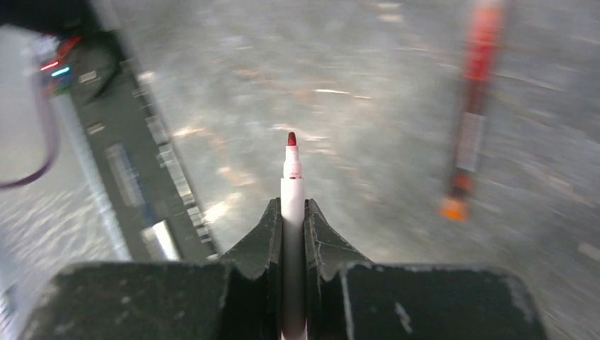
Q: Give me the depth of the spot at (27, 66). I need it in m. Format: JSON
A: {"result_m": 0.395}
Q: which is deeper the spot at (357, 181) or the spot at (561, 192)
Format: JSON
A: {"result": "spot at (357, 181)"}
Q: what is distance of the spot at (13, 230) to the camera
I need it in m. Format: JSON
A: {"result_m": 0.448}
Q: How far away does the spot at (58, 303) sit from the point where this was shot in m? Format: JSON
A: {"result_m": 0.032}
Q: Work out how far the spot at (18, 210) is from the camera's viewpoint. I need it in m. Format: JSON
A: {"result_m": 0.439}
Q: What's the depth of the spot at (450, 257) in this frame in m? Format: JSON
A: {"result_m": 0.177}
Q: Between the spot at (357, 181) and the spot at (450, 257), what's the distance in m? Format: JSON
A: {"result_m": 0.070}
